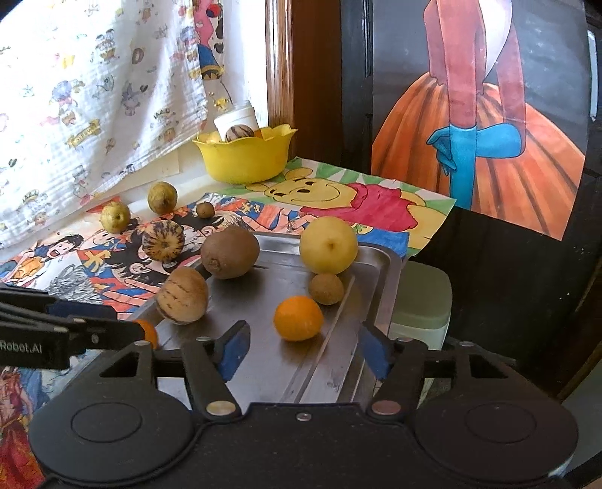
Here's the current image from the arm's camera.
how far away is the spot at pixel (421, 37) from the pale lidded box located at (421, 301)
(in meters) About 0.664m apart.
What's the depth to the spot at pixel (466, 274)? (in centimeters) I'd estimate 73.0cm.
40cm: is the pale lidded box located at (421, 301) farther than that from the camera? yes
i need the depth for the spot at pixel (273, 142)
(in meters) Depth: 0.468m.
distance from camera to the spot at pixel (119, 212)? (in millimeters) Somewhere near 355mm.
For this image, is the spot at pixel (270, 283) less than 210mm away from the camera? no
